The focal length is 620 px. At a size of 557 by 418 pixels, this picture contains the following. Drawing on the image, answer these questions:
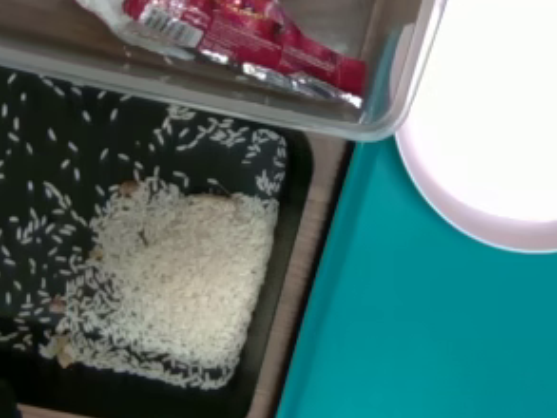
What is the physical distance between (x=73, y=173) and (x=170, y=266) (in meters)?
0.077

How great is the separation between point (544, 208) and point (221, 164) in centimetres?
20.0

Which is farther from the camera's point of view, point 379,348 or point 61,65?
point 379,348

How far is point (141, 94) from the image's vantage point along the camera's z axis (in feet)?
0.905

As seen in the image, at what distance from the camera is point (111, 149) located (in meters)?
0.359

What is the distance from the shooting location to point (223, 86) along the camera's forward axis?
1.076ft

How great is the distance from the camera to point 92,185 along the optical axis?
14.24 inches

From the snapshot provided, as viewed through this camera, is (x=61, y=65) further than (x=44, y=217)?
No

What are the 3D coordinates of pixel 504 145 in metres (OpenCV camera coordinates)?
(0.137, -0.039, 0.365)

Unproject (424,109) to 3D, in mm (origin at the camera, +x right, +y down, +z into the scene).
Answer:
(86, -58, 355)

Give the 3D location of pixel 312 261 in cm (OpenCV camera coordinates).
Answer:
(2.1, 3.2, 37.6)

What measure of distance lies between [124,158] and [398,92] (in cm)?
17.0

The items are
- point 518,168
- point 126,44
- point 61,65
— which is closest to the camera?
point 61,65

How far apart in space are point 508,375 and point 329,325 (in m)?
0.124

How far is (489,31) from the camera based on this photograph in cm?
35.1

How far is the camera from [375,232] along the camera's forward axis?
37.5 centimetres

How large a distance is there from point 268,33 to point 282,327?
0.575 feet

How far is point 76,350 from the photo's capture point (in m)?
0.380

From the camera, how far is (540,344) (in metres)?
0.394

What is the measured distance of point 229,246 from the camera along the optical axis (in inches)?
14.60

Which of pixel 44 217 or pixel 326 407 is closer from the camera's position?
pixel 44 217

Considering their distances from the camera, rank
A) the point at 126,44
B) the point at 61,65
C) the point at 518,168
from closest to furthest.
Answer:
the point at 61,65 → the point at 126,44 → the point at 518,168

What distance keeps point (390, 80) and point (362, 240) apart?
0.123 m
